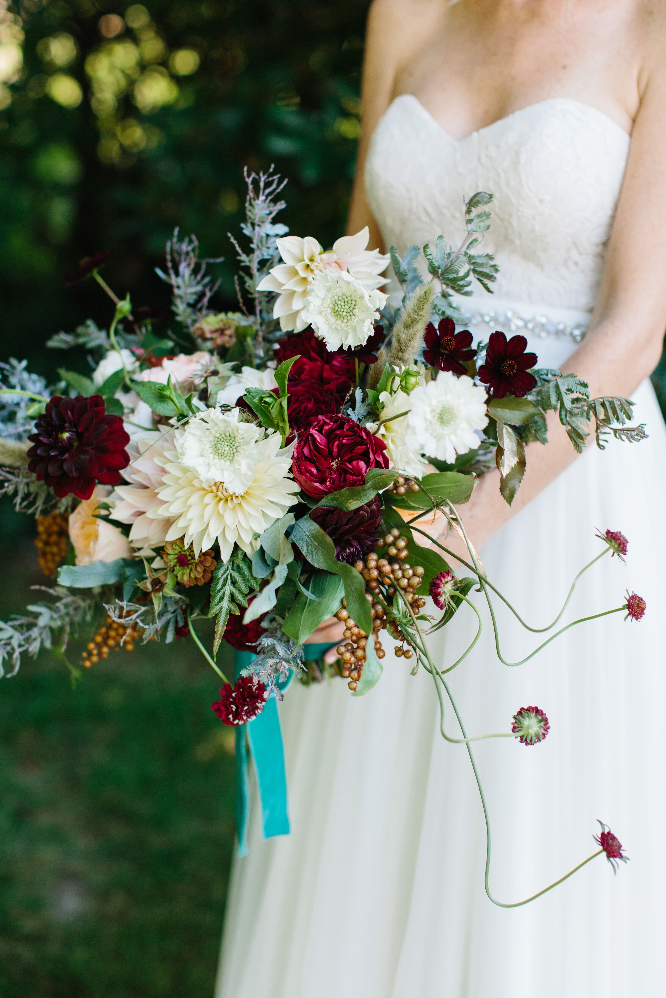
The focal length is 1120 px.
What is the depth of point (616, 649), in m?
1.205
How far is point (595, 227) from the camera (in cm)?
129.0
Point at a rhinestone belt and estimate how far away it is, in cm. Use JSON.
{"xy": [525, 324], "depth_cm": 134.8}
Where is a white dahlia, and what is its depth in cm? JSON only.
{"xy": [230, 493], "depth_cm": 98.3}
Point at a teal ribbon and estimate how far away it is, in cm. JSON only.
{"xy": [264, 760], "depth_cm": 118.2}
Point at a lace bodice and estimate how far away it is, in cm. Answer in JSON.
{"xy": [523, 182], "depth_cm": 128.9}
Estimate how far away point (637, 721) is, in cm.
118.4
